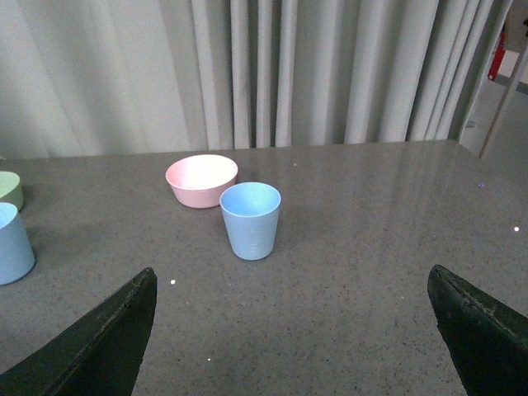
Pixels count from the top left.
Estimate the straight-line distance from the gripper tips to the blue cup seen at 250,205. Round it. roughly 35 centimeters
